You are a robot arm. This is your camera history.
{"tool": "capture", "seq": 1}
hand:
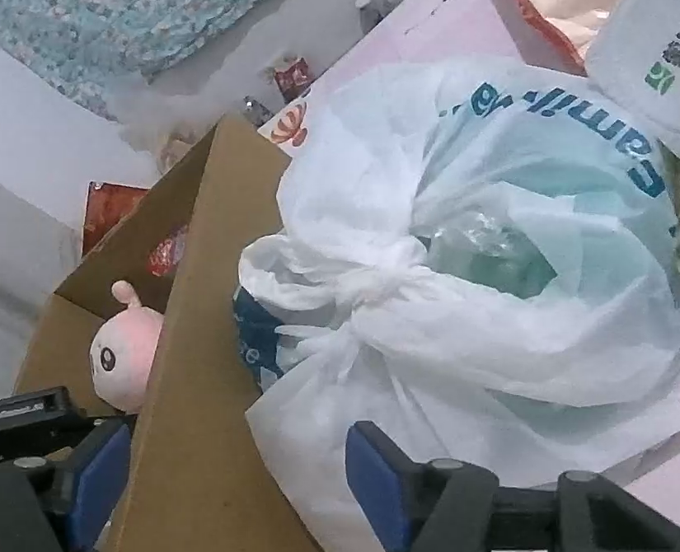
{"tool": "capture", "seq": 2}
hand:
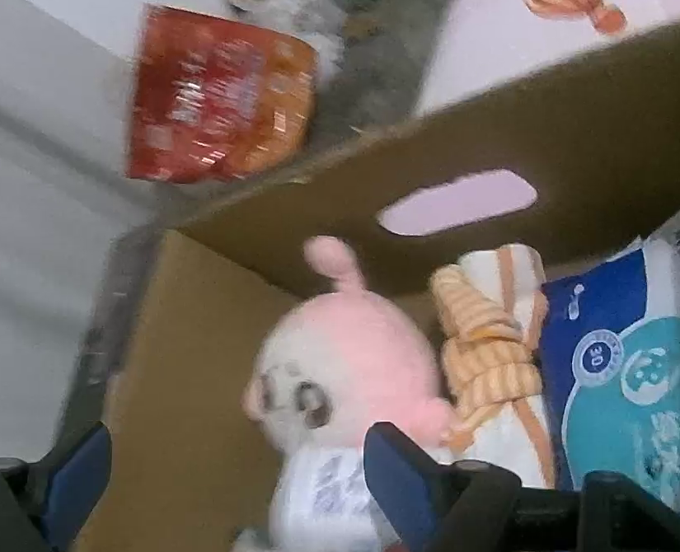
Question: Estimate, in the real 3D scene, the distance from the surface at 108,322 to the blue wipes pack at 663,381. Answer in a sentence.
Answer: I'd say 676 mm.

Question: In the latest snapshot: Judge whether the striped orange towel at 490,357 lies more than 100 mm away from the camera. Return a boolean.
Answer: true

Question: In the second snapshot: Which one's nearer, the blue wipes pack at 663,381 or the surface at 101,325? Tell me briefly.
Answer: Closer: the blue wipes pack at 663,381

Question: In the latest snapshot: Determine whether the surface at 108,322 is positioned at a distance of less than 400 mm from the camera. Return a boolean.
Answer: false

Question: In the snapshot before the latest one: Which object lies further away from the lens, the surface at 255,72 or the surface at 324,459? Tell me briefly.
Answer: Probably the surface at 255,72.

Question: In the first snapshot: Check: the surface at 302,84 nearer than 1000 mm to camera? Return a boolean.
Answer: false

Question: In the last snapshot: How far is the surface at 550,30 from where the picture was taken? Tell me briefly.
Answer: 357 mm.

